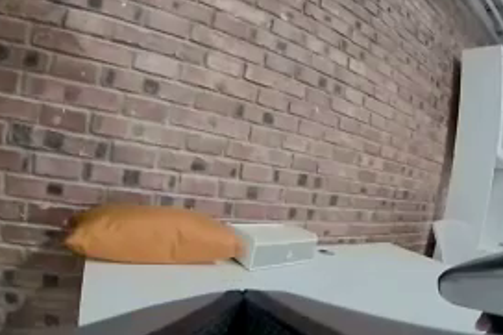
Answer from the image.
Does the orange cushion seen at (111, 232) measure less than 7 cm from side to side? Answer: no
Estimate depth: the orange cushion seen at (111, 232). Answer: I'd estimate 51.4 cm.
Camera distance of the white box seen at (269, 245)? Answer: Estimated at 69.5 cm.
